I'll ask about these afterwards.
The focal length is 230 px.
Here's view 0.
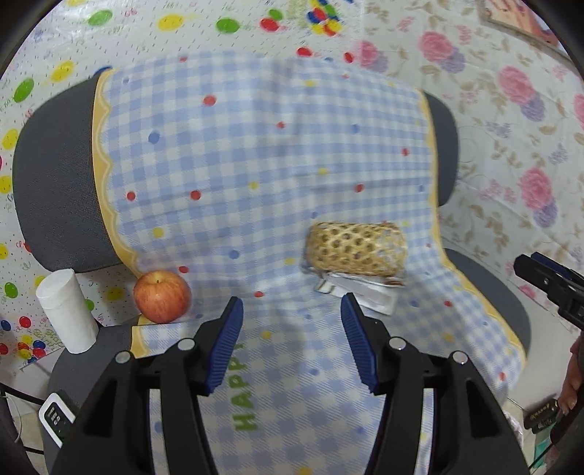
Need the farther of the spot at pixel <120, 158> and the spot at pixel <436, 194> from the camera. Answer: The spot at pixel <436, 194>
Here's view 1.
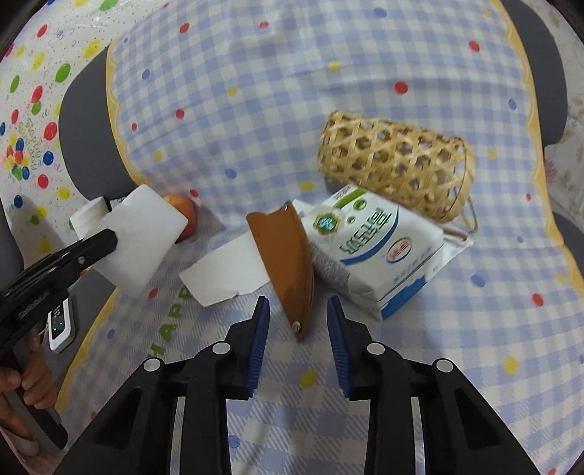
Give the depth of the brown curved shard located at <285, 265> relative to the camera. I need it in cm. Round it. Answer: About 19 cm
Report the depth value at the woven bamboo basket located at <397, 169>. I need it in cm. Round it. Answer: About 17 cm
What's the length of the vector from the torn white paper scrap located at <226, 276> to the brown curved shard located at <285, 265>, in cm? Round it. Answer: About 6 cm
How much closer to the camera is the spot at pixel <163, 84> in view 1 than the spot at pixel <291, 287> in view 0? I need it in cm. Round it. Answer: 15 cm
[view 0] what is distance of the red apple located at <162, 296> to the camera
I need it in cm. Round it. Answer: About 25 cm
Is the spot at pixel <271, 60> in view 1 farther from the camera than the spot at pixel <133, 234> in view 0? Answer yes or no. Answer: No
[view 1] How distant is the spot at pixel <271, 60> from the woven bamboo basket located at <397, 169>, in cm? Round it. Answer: About 17 cm
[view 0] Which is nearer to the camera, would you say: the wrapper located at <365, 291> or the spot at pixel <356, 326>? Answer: The spot at pixel <356, 326>
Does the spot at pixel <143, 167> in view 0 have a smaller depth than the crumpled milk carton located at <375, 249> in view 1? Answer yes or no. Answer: No
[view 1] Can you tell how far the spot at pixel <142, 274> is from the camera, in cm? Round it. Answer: About 17 cm
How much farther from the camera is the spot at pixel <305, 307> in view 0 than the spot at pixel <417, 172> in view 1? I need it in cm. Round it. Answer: 15 cm
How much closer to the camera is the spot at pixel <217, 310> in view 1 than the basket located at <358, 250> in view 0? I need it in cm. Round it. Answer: 11 cm
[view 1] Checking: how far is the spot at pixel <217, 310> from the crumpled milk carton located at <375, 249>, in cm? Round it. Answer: About 13 cm
